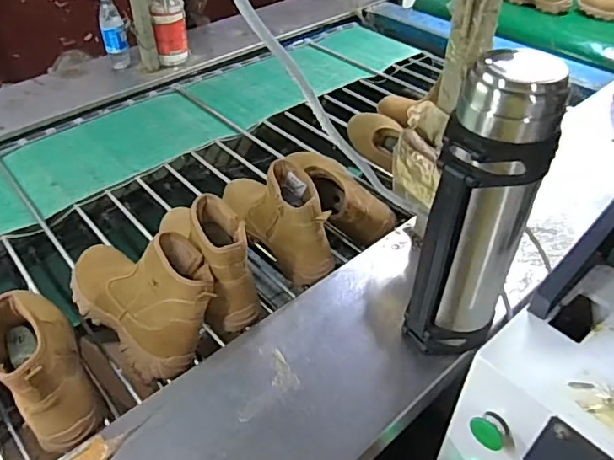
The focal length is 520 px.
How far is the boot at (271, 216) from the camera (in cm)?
89.0
